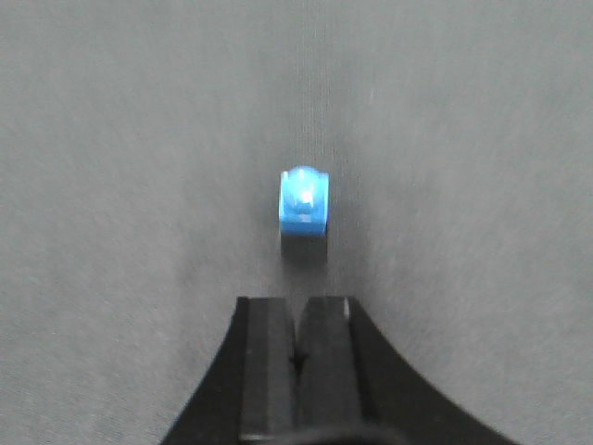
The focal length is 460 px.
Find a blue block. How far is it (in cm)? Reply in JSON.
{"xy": [303, 212], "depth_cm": 28.3}
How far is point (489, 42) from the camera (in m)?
0.378
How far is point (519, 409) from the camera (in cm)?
29.0
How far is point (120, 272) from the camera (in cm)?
31.9
